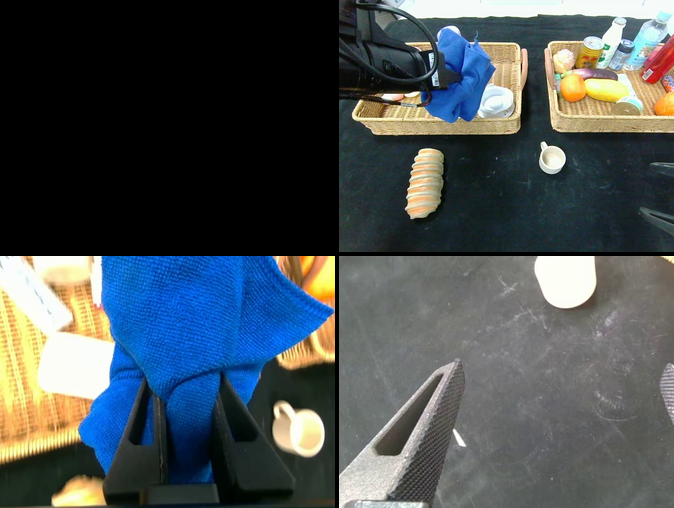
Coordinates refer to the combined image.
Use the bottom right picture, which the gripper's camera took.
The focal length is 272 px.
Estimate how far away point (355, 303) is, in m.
0.36
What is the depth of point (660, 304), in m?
0.25
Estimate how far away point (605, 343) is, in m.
0.25
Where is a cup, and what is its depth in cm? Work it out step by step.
Position in the image: (566, 275)
Endpoints: (539, 284), (594, 263)
Size in the image = √((594 - 539)² + (284 - 263)²) = 59 px
Real size ≈ 5.4 cm
Distance = focal length × real size / size in the image = 272 × 5.4 / 59 = 24.9 cm
